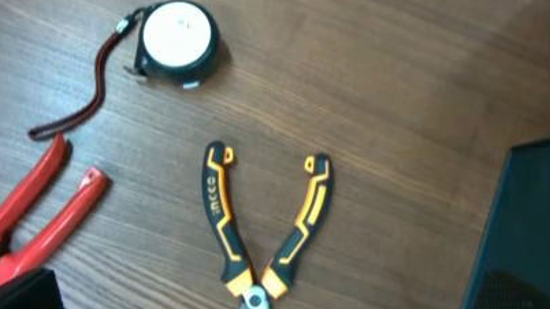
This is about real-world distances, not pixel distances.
need distance pixel [401, 60] to pixel [199, 30]
6.4 inches.
How far away from the viewer does pixel [77, 45] sit?
12.4 inches.
What is the Euclidean distance between pixel [350, 54] and pixel [44, 104]?
9.0 inches.
In this image, is pixel [44, 104] over 22 inches away from the camera?
No.
From pixel [129, 7], how far is pixel [78, 155]?
4.5 inches.
Quick one: pixel [199, 30] or pixel [401, 60], which is farther out from the camera?
Pixel [401, 60].
From the viewpoint of this shot, is pixel [350, 54] under 20 inches away?
Yes.
Say the depth of pixel [129, 7].
12.8 inches.
